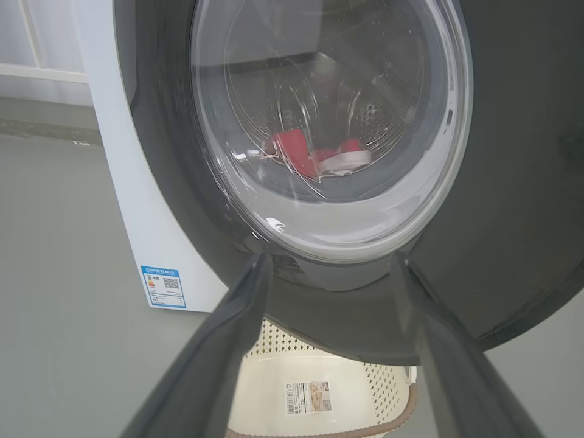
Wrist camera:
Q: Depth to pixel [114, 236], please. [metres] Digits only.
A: 0.823
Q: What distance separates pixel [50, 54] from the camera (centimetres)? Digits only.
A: 109.8
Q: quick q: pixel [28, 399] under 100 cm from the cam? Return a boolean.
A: true
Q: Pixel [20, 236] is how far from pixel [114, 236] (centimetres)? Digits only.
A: 22.4
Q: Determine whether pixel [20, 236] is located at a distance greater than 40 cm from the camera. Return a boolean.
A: true
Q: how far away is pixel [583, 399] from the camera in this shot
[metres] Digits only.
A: 0.502
